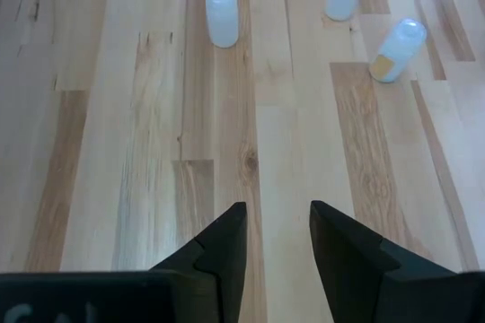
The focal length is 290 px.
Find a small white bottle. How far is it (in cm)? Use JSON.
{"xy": [405, 39], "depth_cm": 27.6}
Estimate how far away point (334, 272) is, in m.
0.082
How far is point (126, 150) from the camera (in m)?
0.286
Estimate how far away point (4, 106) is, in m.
0.298
